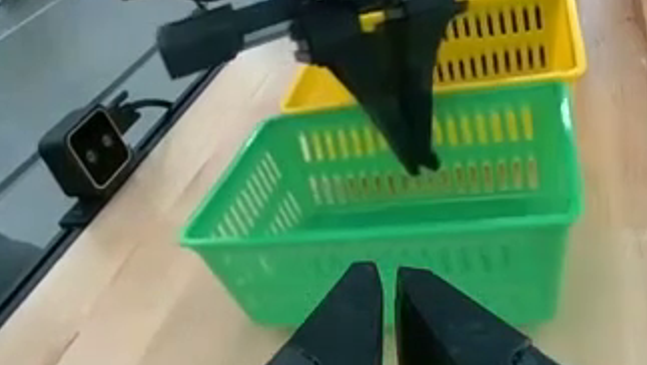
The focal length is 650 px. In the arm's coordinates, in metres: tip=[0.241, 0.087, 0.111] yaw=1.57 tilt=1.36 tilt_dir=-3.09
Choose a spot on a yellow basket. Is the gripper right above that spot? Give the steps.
Yellow basket: pixel (507, 31)
Where the gripper would land: below the image
Offset right in the image ≈ 0.074 m
Offset up in the image ≈ 0.279 m
Image right, in the arm's axes = (cos(yaw), sin(yaw)) = (cos(1.57), sin(1.57)) = (0.001, 1.000)
Image up, in the arm's axes = (-sin(yaw), cos(yaw)) = (-1.000, 0.001)
Move = offset right × image right + offset up × image up = 0.074 × (0.001, 1.000) + 0.279 × (-1.000, 0.001) = (-0.279, 0.074) m
New position = tip + move = (0.241, 0.087) + (-0.279, 0.074) = (-0.038, 0.161) m
Length of the move = √((-0.279)² + 0.074²) = 0.289 m
Lined up (within 0.02 m)? 0.289 ≥ 0.02, so no
